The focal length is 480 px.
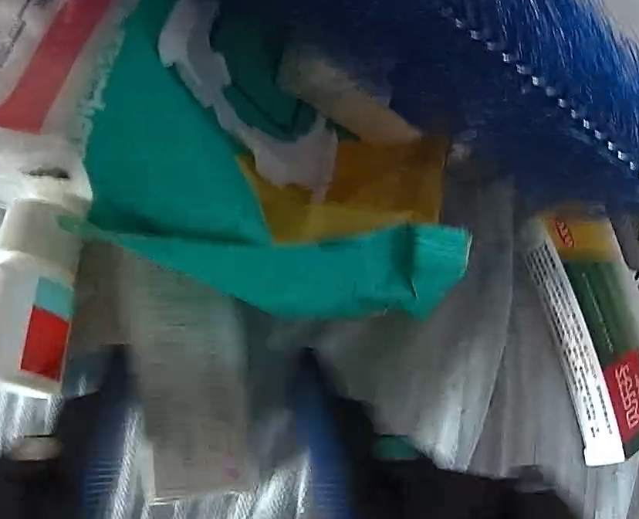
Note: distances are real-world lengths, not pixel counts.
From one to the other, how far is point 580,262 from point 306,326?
3.63 inches

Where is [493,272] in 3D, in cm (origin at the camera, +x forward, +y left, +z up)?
(14.5, -5.6, -0.4)

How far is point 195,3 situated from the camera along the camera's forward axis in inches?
3.97

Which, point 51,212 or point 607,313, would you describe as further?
point 607,313

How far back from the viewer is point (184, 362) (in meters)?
0.107

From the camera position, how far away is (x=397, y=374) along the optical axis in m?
0.130

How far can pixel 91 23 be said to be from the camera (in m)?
0.099

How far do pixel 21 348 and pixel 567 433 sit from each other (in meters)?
0.160

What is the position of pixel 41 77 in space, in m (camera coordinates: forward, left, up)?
(0.092, 0.064, 0.044)

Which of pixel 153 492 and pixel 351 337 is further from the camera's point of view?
pixel 351 337

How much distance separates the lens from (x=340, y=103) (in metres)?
0.127

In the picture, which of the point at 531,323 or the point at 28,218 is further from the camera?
the point at 531,323

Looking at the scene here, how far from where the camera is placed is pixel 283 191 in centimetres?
11.8

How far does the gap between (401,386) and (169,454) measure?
6.5cm

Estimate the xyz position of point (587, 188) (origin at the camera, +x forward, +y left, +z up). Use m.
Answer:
(0.128, -0.084, 0.020)

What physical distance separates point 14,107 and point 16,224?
0.028 m

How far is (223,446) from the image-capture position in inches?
4.15

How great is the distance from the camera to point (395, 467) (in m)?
0.079

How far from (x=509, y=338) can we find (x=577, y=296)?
2.8 cm

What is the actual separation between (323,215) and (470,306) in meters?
0.055

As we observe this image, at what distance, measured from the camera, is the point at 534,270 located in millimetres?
149
